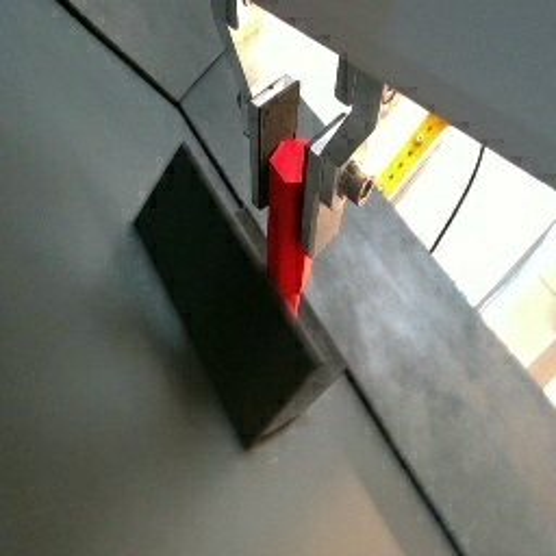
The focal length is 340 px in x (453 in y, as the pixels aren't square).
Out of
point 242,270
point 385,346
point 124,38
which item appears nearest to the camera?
point 242,270

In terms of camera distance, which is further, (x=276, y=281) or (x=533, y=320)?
(x=533, y=320)

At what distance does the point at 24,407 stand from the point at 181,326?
0.284ft

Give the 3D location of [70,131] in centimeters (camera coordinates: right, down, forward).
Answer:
(-12.3, -6.9, 20.6)

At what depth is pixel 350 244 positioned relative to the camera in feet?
1.46

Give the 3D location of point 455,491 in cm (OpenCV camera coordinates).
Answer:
(17.9, 15.5, 32.8)

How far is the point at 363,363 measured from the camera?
1.221 ft

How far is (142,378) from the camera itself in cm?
13.3

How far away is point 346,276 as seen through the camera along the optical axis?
0.42 metres

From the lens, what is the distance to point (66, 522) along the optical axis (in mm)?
84

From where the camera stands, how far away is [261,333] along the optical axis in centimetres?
15.8

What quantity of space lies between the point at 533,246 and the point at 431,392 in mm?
231

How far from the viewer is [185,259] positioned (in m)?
0.18

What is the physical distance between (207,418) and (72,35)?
325 millimetres

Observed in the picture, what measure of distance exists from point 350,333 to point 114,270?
28.4 cm

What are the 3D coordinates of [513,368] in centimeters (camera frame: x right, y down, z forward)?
(29.0, 7.9, 40.2)

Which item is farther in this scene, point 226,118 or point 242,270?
point 226,118

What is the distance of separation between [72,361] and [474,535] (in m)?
0.36

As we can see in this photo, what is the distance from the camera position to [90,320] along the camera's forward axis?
130mm

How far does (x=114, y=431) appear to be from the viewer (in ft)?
0.36

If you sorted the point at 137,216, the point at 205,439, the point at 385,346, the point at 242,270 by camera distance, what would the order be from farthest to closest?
1. the point at 385,346
2. the point at 137,216
3. the point at 242,270
4. the point at 205,439

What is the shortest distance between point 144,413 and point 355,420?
230mm
